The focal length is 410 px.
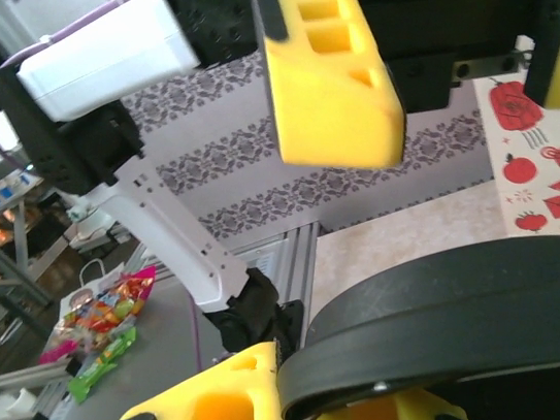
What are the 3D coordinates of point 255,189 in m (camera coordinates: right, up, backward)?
(-0.048, 0.040, -0.798)

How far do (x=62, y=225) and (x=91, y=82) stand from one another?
3687mm

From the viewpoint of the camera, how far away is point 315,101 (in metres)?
0.097

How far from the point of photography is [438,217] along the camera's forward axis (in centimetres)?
65.0

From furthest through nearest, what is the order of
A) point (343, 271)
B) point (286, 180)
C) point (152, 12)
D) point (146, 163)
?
point (286, 180), point (343, 271), point (146, 163), point (152, 12)

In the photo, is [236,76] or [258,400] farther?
[236,76]

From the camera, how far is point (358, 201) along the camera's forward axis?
30.90 inches

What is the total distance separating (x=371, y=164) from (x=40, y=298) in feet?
11.275

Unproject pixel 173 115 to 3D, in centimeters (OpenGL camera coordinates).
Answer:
(-18.9, 17.0, -73.5)

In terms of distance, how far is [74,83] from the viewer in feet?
1.084

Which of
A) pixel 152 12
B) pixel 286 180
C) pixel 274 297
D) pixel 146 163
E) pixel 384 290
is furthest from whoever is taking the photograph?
pixel 286 180

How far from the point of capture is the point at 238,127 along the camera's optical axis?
0.731 m

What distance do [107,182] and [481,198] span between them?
544mm

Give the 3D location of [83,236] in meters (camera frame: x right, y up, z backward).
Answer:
(-0.656, -0.090, -1.372)

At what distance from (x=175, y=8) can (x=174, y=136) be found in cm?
52.2

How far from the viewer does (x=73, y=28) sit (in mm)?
321

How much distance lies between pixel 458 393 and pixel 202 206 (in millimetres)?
767

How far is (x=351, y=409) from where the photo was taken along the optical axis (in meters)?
0.066

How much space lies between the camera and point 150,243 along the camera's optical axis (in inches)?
17.51

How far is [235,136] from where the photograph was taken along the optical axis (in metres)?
0.742

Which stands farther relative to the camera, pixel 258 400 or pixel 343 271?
pixel 343 271

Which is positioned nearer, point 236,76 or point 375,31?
point 375,31

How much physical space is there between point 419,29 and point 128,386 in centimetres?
72.3
